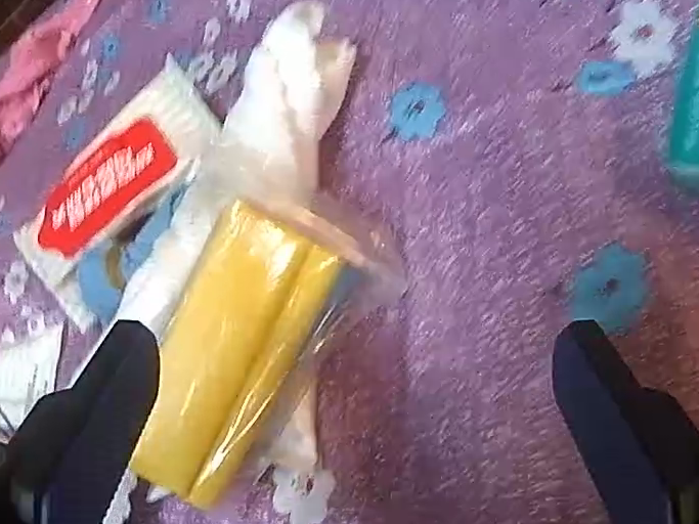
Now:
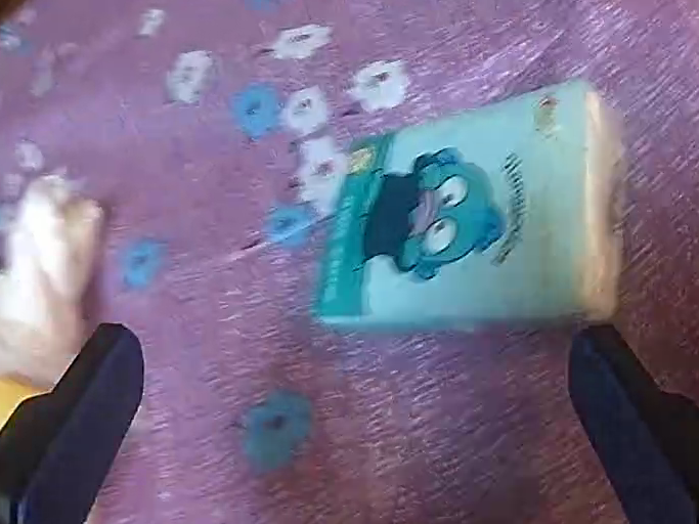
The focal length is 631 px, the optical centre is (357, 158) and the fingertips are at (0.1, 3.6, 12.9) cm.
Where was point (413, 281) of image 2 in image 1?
out of view
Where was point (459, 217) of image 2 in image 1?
out of view
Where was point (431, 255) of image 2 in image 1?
out of view
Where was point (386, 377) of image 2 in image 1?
out of view
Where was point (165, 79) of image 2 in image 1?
out of view
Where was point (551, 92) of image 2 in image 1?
out of view
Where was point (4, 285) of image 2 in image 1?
[234, 114]
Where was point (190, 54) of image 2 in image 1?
out of view
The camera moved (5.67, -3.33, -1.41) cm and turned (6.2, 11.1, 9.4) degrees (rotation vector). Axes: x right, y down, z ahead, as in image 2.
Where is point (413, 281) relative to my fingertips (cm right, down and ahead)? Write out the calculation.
Same point in image 1: out of view, so can't triangulate
Depth ≈ 14.2 cm
Right of the camera = (x − centre x) × depth ÷ focal length = (413 − 357) × 14.2 ÷ 631 = 1.3 cm
Down from the camera = (y − centre y) × depth ÷ focal length = (281 − 158) × 14.2 ÷ 631 = 2.8 cm
Offset = (right, down, depth) − fingertips = (1.3, 2.8, 14.2) − (0.1, 3.6, 12.9) = (1.2, -0.8, 1.3) cm
Would the fingertips close on that exact spot? maybe
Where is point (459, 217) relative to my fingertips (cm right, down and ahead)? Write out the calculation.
Same point in image 1: out of view, so can't triangulate
Depth ≈ 14.2 cm
Right of the camera = (x − centre x) × depth ÷ focal length = (459 − 357) × 14.2 ÷ 631 = 2.3 cm
Down from the camera = (y − centre y) × depth ÷ focal length = (217 − 158) × 14.2 ÷ 631 = 1.3 cm
Offset = (right, down, depth) − fingertips = (2.3, 1.3, 14.2) − (0.1, 3.6, 12.9) = (2.2, -2.3, 1.3) cm
Would the fingertips close on that exact spot? no
